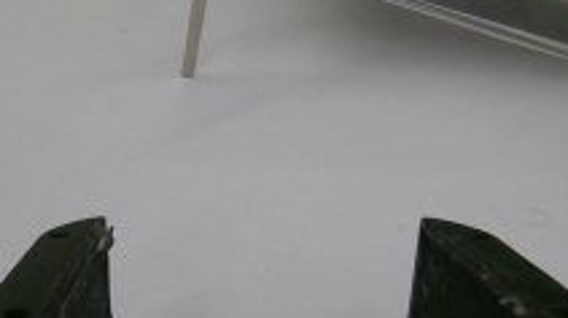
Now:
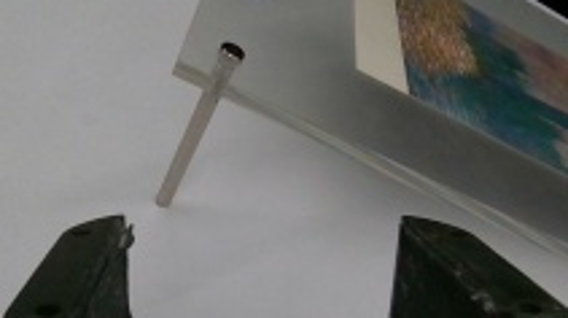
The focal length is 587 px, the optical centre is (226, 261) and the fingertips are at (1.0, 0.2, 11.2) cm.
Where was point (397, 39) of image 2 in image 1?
out of view
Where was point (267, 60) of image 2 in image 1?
out of view
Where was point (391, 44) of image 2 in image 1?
out of view
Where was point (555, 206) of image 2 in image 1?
[517, 9]
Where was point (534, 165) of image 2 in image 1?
out of view
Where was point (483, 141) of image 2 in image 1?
out of view
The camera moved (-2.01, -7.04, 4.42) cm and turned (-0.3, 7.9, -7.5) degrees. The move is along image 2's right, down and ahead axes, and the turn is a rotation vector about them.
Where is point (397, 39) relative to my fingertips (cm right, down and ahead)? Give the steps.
Match in image 1: out of view, so can't triangulate
Estimated depth ≈ 24.2 cm
Right of the camera ≈ 7.1 cm
Down from the camera ≈ -9.3 cm
From the fingertips = (right, down, depth) - fingertips = (7.1, -9.3, 24.2) - (1.0, 0.2, 11.2) = (6.1, -9.5, 13.0) cm
Between the fingers? no
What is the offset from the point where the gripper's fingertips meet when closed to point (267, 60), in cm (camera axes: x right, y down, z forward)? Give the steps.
Match in image 1: out of view, so can't triangulate
Estimated depth ≈ 18.9 cm
Right of the camera = (x - centre x) × depth / focal length = (267 - 226) × 18.9 / 587 = 1.3 cm
Down from the camera = (y - centre y) × depth / focal length = (60 - 261) × 18.9 / 587 = -6.5 cm
From the fingertips = (right, down, depth) - fingertips = (1.3, -6.5, 18.9) - (1.0, 0.2, 11.2) = (0.3, -6.7, 7.7) cm
Between the fingers? no
